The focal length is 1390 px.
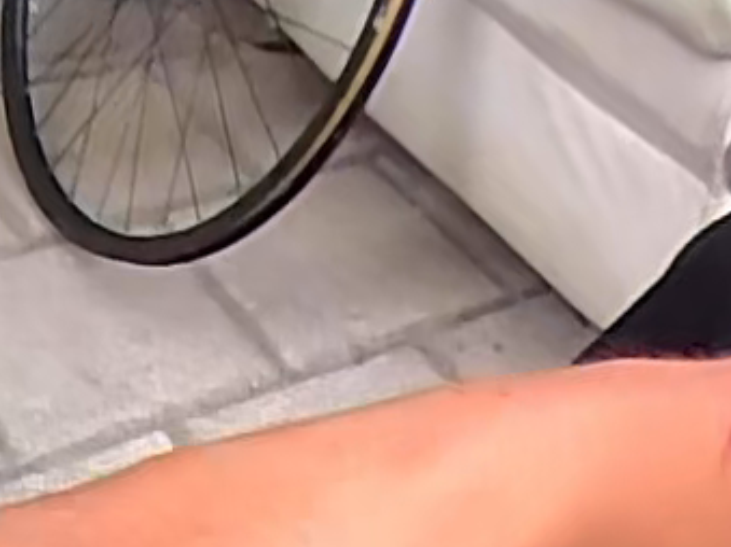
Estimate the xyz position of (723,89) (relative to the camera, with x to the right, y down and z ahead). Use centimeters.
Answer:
(22.3, -11.3, 89.8)

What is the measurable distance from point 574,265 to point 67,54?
1.869 feet

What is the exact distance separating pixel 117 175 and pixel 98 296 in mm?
175

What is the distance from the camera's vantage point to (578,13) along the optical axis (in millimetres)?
940

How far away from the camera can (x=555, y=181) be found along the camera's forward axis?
1.115 m

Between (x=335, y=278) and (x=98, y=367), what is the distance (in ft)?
0.767

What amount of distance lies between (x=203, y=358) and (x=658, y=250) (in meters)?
0.373

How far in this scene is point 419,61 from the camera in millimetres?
1169

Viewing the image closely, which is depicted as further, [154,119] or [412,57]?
[154,119]

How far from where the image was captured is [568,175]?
108.9 cm

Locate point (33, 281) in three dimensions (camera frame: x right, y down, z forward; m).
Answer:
(-0.282, 0.006, 1.171)

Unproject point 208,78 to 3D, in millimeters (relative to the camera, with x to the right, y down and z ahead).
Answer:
(-151, -185, 1345)

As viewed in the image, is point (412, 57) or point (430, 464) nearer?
point (430, 464)

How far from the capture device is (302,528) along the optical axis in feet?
0.596

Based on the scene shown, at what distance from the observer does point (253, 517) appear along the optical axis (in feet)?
0.597

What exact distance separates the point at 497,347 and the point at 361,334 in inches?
4.65

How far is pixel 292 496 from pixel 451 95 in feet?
3.294

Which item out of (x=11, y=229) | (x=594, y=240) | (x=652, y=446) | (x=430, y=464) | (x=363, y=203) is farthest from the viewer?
(x=363, y=203)

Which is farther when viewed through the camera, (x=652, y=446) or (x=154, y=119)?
(x=154, y=119)

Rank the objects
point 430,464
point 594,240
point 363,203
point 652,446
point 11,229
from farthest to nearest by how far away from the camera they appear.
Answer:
point 363,203
point 11,229
point 594,240
point 652,446
point 430,464

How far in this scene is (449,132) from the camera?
120.7 centimetres

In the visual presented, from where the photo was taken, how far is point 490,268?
1.279 metres

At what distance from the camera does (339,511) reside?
7.32 inches
